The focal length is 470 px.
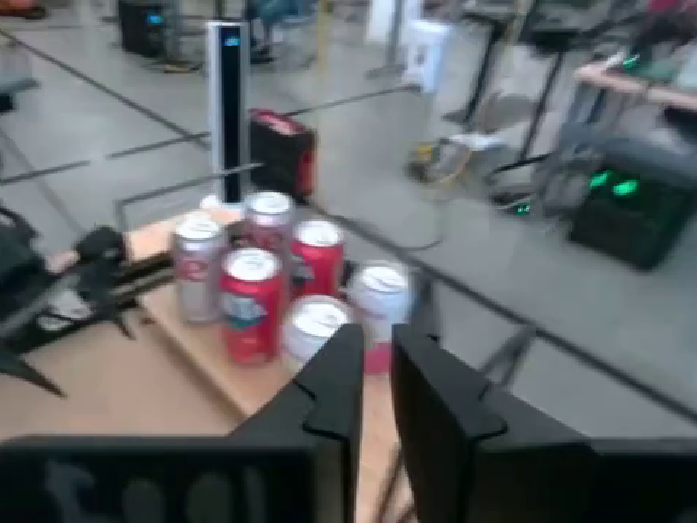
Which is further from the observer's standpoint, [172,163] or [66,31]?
[66,31]

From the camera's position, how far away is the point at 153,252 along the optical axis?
758 millimetres

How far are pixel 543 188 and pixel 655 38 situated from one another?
103.9cm

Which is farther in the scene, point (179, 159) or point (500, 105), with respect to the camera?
point (500, 105)

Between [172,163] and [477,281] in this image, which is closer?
[477,281]

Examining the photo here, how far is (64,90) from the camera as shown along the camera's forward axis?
3.984 m

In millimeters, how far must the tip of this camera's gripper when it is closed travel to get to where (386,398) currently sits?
436

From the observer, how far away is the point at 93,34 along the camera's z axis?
5074 mm

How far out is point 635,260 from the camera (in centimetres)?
264.1

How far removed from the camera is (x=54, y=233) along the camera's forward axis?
2286 mm

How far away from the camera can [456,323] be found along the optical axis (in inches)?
82.13

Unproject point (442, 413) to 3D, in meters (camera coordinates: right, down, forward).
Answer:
(0.014, 0.023, 0.070)

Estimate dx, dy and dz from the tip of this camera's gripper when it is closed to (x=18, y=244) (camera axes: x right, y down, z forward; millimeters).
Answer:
(-292, -33, 283)

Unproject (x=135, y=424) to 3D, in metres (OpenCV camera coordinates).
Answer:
(-0.235, 0.181, 0.509)

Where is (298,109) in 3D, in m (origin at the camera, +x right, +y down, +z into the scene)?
(-0.450, -1.349, 4.178)

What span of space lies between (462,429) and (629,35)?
380.7cm

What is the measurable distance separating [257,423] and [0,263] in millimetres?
426

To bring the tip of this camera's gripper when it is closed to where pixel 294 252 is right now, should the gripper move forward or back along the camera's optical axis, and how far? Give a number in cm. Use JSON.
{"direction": "forward", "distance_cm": 42.7}

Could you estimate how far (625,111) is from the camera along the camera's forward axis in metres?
2.765

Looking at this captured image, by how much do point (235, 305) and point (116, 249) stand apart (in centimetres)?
13.2

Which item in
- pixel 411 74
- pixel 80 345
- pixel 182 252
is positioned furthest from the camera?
pixel 411 74

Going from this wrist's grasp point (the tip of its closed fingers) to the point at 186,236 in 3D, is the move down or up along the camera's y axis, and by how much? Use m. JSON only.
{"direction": "up", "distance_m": 0.047}

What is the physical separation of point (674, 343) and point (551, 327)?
1.815ft

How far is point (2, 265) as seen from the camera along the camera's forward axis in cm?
38.1

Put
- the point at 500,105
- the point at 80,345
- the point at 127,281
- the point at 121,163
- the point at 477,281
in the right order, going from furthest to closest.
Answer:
1. the point at 500,105
2. the point at 121,163
3. the point at 477,281
4. the point at 127,281
5. the point at 80,345

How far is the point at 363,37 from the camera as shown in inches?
213.55

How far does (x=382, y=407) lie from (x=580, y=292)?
217.1cm
